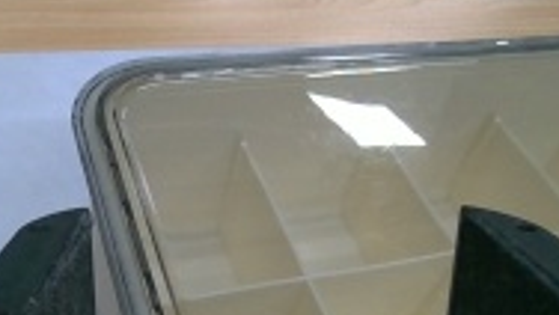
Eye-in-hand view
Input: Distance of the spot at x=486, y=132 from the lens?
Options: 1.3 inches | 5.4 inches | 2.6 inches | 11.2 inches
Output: 11.2 inches
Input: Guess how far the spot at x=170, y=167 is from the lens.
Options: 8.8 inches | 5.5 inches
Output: 8.8 inches
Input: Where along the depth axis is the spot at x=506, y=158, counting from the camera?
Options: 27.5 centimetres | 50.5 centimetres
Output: 27.5 centimetres
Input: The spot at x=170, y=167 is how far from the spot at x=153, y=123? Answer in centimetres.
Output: 2.1 centimetres.
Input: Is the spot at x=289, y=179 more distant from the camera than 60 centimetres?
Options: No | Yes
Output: No
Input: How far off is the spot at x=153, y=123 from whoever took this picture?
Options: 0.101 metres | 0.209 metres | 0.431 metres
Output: 0.209 metres
